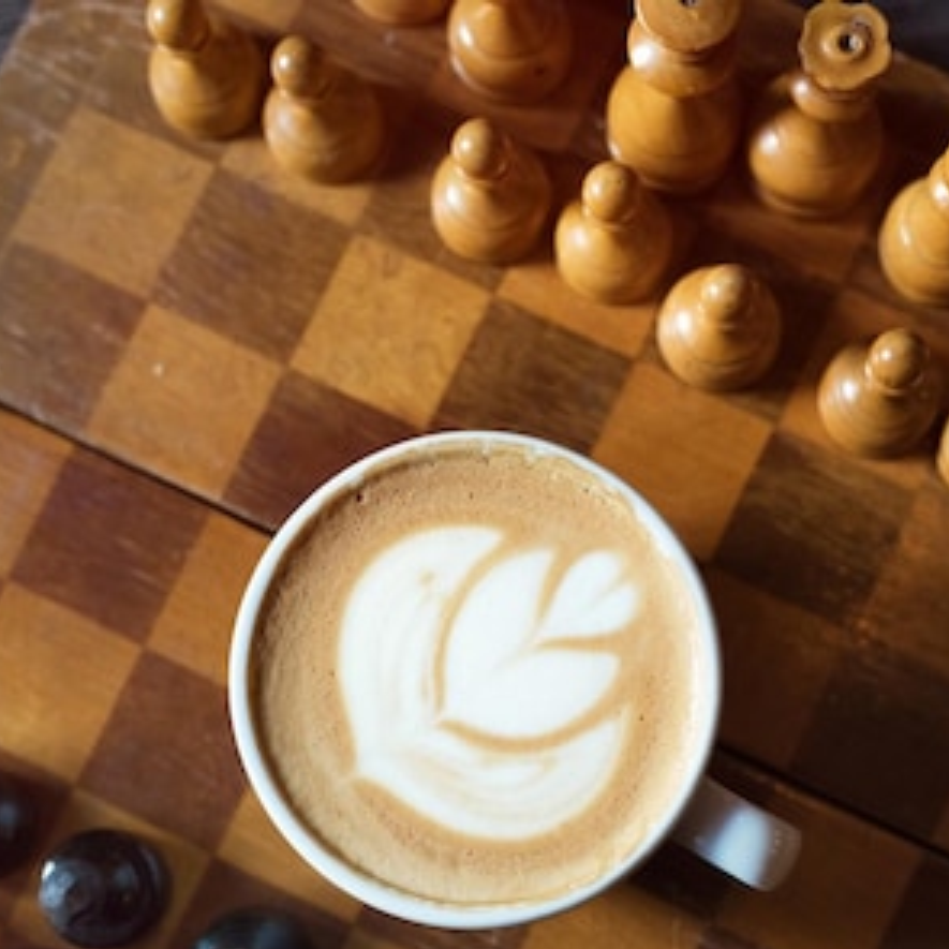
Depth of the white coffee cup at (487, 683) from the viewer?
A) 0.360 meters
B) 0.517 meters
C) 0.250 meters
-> B)
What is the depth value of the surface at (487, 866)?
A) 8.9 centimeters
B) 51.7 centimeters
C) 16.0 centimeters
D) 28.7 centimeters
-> B)
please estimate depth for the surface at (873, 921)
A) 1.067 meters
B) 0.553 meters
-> B)
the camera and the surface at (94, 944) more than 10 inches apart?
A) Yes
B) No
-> A)
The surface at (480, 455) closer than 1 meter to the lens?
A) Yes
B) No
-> A)
